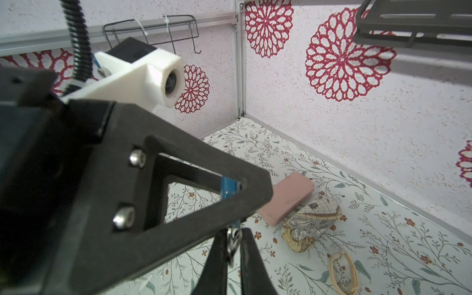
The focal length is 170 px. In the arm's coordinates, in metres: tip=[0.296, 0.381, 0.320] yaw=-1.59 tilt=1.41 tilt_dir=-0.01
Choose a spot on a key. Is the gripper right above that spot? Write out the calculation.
Key: pixel (230, 249)
Spot straight below the gripper: (232, 237)
Offset right in the image ≈ -0.001 m
Offset up in the image ≈ -0.010 m
Image right, in the arm's axes = (cos(yaw), sin(yaw)) = (cos(-1.59), sin(-1.59)) = (-0.019, -1.000)
Image up, in the arm's axes = (-sin(yaw), cos(yaw)) = (1.000, -0.019)
Move = offset right × image right + offset up × image up = -0.001 × (-0.019, -1.000) + (-0.010) × (1.000, -0.019) = (-0.010, 0.001) m
Target = tip + move = (0.296, 0.381) + (-0.010, 0.001) = (0.286, 0.382) m
Distance to move = √((-0.010)² + 0.001²) = 0.010 m
Lined up (within 0.02 m)? 0.010 < 0.02, so yes
